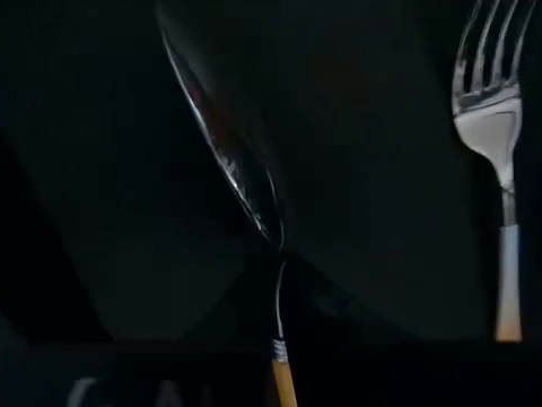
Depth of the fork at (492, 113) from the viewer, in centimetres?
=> about 11.4 cm
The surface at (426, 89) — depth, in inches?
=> about 4.3 in
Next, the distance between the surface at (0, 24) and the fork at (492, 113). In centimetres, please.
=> about 13.6 cm
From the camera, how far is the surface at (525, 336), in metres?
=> about 0.151 m
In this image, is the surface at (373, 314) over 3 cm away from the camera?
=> yep
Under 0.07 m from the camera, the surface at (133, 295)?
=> nope
